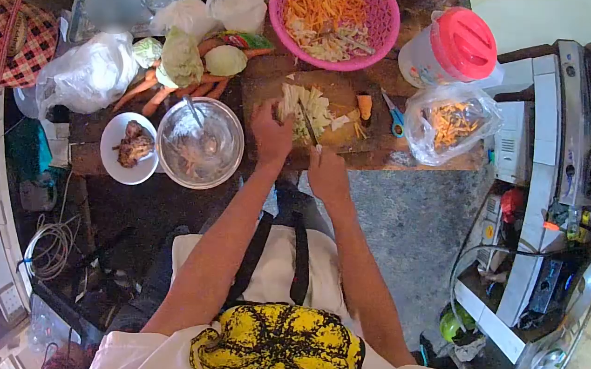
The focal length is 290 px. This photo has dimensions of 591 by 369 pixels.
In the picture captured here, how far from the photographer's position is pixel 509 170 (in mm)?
1270

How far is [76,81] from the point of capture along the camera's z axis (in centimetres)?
40.4

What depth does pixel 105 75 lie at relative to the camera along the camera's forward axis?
1.438ft

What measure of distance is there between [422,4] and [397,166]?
0.377 metres

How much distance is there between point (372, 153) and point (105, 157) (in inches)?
23.37

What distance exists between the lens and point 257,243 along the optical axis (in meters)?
0.467

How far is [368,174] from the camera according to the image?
1.365 m

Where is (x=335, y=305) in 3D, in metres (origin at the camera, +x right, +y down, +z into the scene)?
(0.062, 0.182, 0.402)

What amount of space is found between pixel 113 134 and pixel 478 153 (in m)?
0.878

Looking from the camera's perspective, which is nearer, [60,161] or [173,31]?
[173,31]

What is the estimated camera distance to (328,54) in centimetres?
55.6

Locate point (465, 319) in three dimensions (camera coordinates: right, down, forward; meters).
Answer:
(1.046, 0.817, 1.378)

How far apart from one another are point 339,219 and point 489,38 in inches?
16.39

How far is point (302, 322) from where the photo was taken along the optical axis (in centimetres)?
31.1

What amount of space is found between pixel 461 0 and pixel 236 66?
0.627 m

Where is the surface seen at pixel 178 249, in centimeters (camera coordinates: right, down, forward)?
(-21.4, 12.1, 48.8)

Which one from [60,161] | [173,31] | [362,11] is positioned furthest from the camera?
[60,161]

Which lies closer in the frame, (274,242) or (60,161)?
(274,242)

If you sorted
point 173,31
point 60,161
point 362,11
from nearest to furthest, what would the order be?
1. point 173,31
2. point 362,11
3. point 60,161

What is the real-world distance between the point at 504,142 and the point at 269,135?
1.441 m

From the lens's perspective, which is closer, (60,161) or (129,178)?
(129,178)

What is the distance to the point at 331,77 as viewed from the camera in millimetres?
572

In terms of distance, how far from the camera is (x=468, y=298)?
4.556ft
